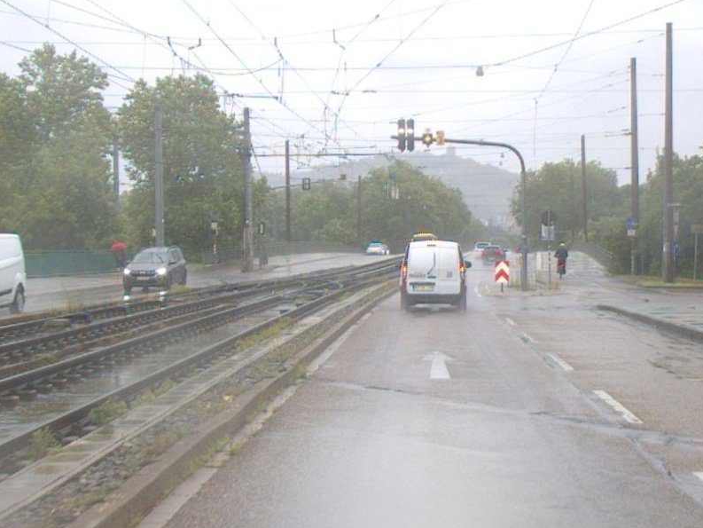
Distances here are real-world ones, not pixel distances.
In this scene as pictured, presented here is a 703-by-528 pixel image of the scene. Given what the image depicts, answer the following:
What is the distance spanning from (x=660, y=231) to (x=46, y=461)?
224 ft

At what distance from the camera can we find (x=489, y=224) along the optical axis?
52.0 metres

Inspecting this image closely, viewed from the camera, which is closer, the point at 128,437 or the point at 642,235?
the point at 128,437

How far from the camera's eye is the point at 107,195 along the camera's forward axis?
262 ft

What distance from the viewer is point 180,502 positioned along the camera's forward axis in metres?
9.01

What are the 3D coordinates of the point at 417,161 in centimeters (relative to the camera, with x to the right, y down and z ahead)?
(247, -365, 5377)

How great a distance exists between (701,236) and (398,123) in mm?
25716

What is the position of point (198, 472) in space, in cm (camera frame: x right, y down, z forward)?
(-105, 137, 1003)

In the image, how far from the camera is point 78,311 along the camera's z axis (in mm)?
35134

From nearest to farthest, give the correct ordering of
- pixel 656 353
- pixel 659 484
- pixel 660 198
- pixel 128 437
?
1. pixel 659 484
2. pixel 128 437
3. pixel 656 353
4. pixel 660 198

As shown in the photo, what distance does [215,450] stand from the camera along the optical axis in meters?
10.9

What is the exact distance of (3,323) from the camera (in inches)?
1181

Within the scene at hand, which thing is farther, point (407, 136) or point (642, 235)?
point (642, 235)

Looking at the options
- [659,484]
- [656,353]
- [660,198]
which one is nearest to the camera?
[659,484]

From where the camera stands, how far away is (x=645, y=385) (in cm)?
1656

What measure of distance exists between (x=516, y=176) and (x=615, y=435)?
4020cm

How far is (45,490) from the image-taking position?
856cm

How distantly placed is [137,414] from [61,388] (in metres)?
5.16

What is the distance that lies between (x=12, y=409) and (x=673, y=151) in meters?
66.5

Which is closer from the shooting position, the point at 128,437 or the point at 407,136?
the point at 128,437

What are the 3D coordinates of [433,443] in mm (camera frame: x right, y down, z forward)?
(662, 1360, 11405)

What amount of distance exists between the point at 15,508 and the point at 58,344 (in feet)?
54.9

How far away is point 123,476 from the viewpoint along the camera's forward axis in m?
9.08
